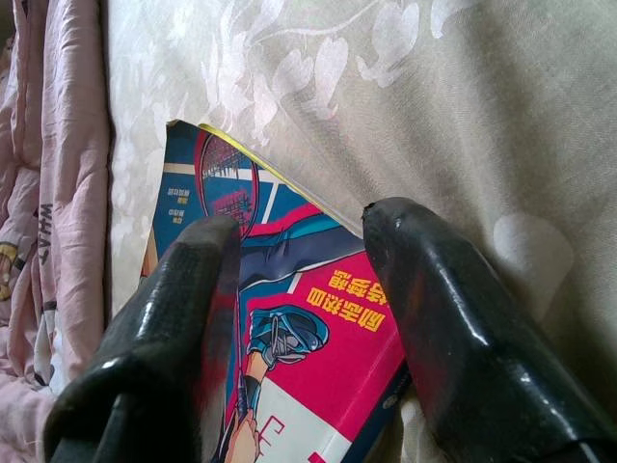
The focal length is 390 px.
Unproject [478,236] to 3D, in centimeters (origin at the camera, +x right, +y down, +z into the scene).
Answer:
(4.0, 0.2, 8.7)

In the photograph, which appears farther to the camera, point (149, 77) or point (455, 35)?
point (149, 77)

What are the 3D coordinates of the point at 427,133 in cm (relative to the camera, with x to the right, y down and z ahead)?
(3.2, -2.5, 10.0)

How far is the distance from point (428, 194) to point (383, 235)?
16mm

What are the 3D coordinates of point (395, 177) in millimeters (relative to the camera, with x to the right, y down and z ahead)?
(25, -15, 107)

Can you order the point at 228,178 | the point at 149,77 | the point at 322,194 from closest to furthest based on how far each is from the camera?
the point at 322,194 → the point at 228,178 → the point at 149,77

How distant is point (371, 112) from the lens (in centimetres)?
11.6

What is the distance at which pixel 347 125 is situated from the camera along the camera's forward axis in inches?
4.89

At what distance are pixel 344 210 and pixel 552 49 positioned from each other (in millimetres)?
70

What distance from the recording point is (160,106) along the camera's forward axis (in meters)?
0.281

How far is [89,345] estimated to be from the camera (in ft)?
1.233

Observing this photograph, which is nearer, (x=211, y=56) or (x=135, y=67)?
(x=211, y=56)

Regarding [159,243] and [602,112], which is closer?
[602,112]

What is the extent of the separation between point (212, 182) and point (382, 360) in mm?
123

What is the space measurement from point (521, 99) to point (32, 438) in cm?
52.1

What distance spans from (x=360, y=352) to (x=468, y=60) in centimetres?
8.0

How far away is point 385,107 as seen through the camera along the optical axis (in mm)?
111

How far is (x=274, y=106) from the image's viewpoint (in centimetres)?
16.1

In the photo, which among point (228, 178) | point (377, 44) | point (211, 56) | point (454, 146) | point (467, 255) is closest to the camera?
point (467, 255)

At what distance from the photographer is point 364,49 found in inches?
4.68

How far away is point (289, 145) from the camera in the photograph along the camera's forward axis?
0.499 ft

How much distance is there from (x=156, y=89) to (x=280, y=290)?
226mm

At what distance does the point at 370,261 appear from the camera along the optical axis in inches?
4.25
